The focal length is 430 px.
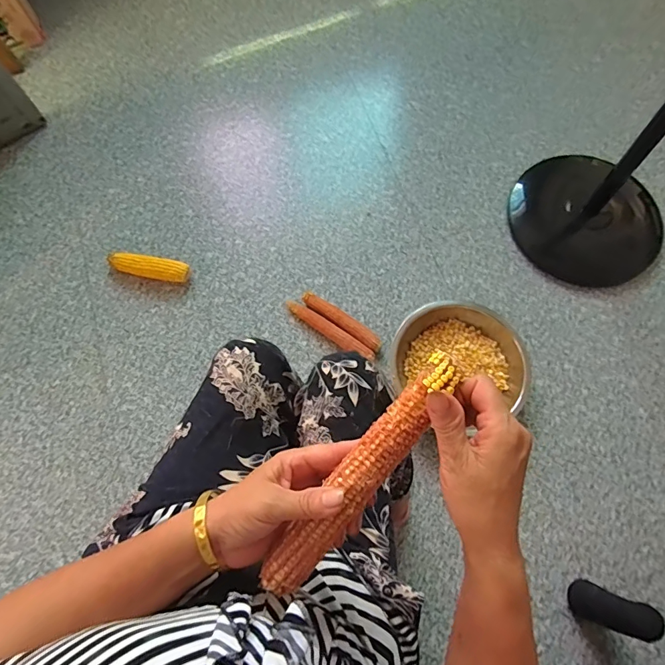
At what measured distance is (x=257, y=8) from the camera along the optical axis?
4.531 ft

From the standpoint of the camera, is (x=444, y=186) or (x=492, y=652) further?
(x=444, y=186)

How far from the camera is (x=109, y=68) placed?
1.251 metres

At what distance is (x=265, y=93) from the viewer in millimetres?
1237

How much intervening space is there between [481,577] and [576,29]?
5.421ft

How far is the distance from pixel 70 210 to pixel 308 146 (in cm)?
63.2

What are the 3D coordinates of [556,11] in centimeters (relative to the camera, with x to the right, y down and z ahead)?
(71.3, -101.9, 136.3)

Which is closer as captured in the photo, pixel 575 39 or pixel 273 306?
pixel 273 306

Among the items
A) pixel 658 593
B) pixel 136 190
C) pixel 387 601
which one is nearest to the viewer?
pixel 387 601

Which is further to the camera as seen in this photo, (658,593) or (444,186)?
(444,186)

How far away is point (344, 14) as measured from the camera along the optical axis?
135.8 cm

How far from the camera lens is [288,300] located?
100.5cm

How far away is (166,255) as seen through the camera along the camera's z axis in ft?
3.425

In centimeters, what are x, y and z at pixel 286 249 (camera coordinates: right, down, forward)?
(-11.4, -20.2, 104.9)

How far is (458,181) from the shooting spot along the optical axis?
113.0cm

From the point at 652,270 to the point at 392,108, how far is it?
2.617 ft

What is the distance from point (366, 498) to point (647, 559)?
0.850 meters

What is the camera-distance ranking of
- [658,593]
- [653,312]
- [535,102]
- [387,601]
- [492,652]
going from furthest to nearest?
[535,102]
[653,312]
[658,593]
[387,601]
[492,652]

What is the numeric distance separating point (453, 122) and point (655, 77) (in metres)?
0.667

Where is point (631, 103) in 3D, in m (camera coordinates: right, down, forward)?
(0.871, -0.666, 1.249)

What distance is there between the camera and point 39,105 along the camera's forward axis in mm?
1189

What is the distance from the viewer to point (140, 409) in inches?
35.96

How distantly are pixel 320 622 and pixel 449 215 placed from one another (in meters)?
0.969
